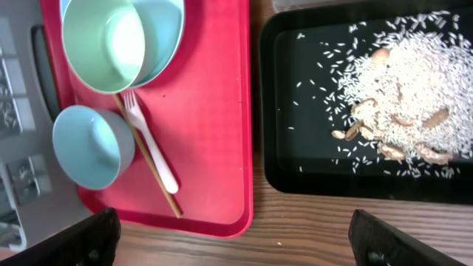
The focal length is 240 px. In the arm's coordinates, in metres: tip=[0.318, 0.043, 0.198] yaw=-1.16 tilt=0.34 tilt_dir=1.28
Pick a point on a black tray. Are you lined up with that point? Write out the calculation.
Black tray: at (301, 148)
Spot straight below the gripper: (279, 127)
Gap right in the picture ≈ 0.027 m
Gap up in the picture ≈ -0.025 m
Picture right, in the arm's axes = (cos(yaw), sin(yaw)) = (cos(-1.16), sin(-1.16)) = (0.399, -0.917)
Picture up, in the arm's axes = (-sin(yaw), cos(yaw)) = (0.917, 0.399)
Move = gap right × picture right + gap up × picture up = 0.027 × (0.399, -0.917) + (-0.025) × (0.917, 0.399) = (-0.012, -0.035) m
Goal = tip + move = (0.318, 0.043) + (-0.012, -0.035) = (0.306, 0.008) m
Length of the move = √((-0.012)² + (-0.035)²) = 0.037 m
Lined up (within 0.02 m)? 0.037 ≥ 0.02, so no
